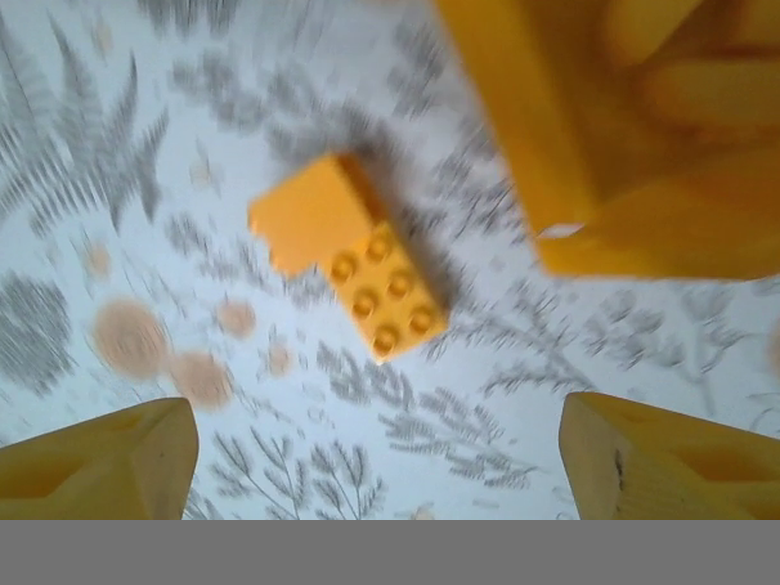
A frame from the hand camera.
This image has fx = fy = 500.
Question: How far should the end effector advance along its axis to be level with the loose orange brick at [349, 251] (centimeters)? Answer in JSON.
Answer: {"result_cm": 9.3}

